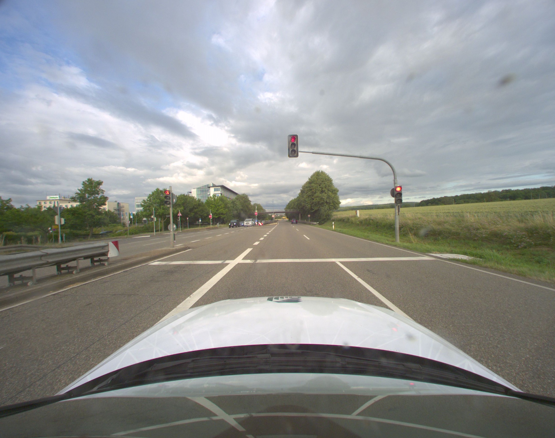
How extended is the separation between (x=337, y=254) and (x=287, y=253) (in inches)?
82.2

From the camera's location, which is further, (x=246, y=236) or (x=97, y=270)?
(x=246, y=236)

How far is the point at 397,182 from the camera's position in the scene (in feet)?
42.2

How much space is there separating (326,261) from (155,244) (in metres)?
13.8

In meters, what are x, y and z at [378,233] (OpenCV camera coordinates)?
(9.56, 1.48, 20.38)

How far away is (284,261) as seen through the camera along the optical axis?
291 inches

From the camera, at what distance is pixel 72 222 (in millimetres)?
42415

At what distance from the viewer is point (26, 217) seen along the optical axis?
41.2 meters

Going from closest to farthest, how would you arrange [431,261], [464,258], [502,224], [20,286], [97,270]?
[20,286] < [97,270] < [431,261] < [464,258] < [502,224]

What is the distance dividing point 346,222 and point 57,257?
33983 millimetres

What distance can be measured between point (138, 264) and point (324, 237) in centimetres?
1286

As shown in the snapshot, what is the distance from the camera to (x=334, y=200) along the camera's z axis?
160 ft

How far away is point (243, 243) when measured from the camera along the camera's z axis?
44.0 feet

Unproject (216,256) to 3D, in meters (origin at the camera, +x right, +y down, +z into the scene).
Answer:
(-2.73, 1.62, 8.71)

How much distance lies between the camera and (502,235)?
9631 millimetres

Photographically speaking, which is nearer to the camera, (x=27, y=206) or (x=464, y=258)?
(x=464, y=258)

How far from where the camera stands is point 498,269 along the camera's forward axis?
19.2ft

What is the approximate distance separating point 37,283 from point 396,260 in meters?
10.0

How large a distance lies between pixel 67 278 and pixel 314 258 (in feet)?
23.4

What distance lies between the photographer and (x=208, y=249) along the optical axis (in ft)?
35.8

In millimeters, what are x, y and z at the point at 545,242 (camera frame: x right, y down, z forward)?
(10282, 949, 8077)

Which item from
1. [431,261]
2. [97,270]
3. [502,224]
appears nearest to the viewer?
[97,270]
